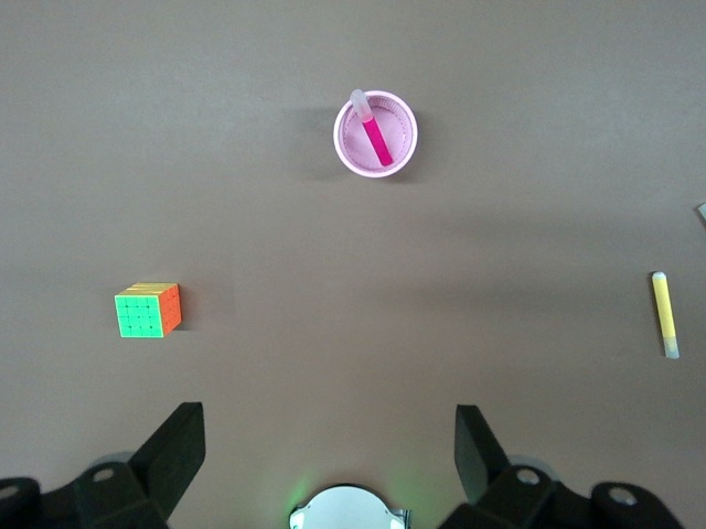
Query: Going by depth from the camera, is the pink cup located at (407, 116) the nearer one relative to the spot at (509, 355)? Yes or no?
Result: yes
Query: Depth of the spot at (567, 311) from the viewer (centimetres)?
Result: 59.5 cm
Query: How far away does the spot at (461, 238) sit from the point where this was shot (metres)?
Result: 0.574 m
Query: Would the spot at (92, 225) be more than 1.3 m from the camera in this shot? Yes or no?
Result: no
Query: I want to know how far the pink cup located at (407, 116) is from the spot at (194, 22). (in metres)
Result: 0.294 m
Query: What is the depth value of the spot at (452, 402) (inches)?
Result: 25.1 in
